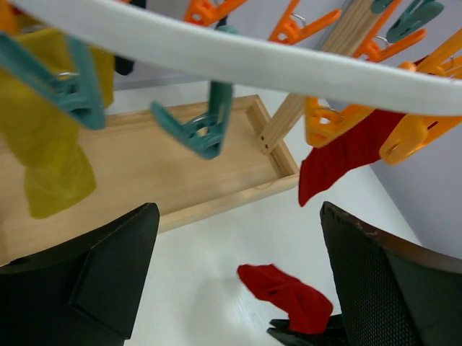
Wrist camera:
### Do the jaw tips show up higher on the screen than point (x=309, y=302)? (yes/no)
Yes.

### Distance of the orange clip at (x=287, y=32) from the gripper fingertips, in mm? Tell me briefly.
My estimate: 138mm.

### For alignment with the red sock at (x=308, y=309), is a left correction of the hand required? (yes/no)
No.

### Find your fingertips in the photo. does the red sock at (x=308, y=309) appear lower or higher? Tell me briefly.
The red sock at (x=308, y=309) is lower in the photo.

